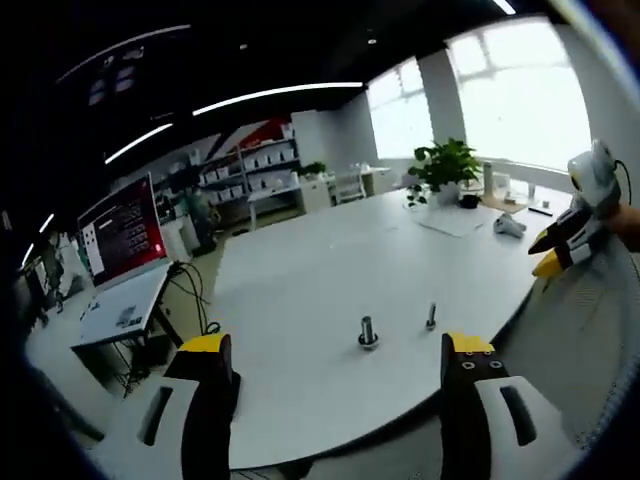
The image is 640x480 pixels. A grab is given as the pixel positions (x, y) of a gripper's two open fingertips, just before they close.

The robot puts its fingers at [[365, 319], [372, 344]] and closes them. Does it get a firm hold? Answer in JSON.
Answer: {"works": true}

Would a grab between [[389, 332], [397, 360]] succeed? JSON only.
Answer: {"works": false, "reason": "misses"}

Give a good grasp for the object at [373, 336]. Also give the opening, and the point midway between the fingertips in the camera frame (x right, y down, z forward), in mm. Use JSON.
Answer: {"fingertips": [[352, 331], [383, 333]], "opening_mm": 56, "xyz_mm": [62, 156, 341]}

